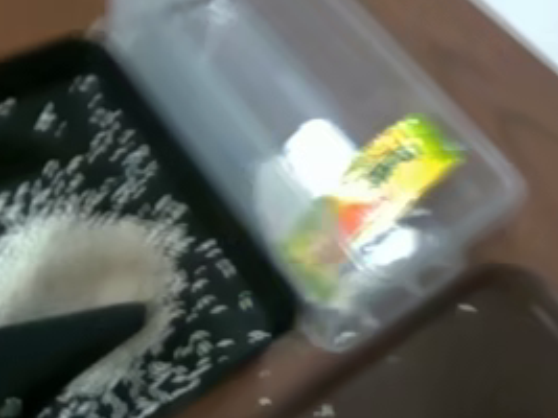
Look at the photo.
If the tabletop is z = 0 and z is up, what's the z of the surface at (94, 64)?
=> It's 0.8 in up.
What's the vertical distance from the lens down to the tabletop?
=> It's 16.0 in up.
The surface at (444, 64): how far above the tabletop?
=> It's 0.0 in up.
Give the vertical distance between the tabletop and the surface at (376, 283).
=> It's 0.8 in up.
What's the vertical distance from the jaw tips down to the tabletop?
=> The drop is 12.2 in.
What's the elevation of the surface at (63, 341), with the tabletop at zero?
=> Its height is 7.5 in.
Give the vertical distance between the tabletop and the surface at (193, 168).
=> It's 1.4 in up.
